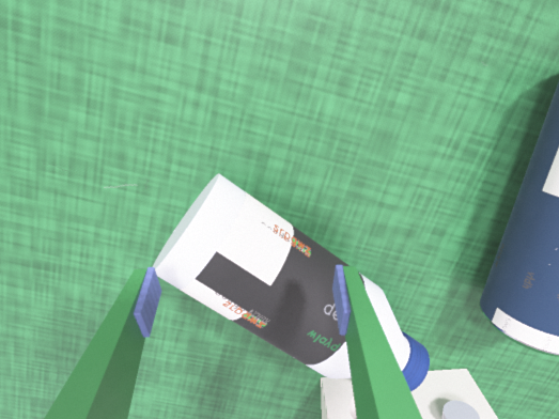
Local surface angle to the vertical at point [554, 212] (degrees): 28
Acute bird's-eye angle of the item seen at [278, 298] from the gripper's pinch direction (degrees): 38
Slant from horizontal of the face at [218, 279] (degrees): 1
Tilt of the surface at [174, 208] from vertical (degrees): 90
